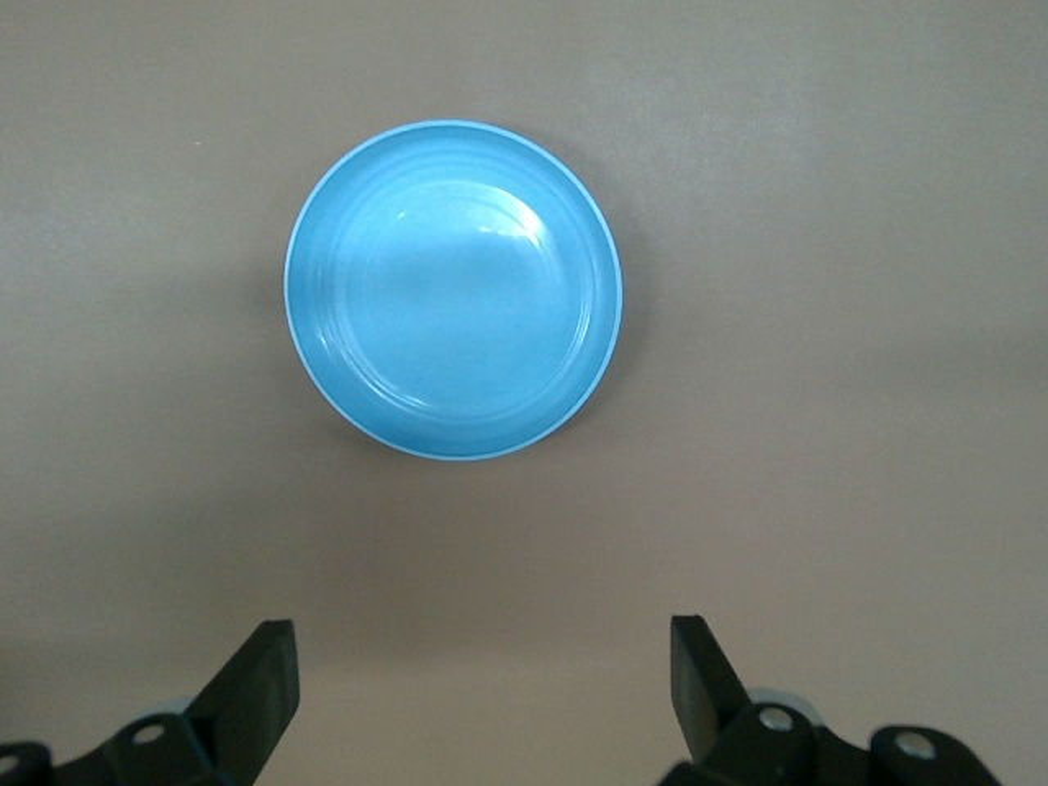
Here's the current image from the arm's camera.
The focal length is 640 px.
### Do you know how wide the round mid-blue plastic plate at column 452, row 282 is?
The round mid-blue plastic plate at column 452, row 282 is roughly 196 mm across.

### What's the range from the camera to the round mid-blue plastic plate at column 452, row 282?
The round mid-blue plastic plate at column 452, row 282 lies at roughly 384 mm from the camera.

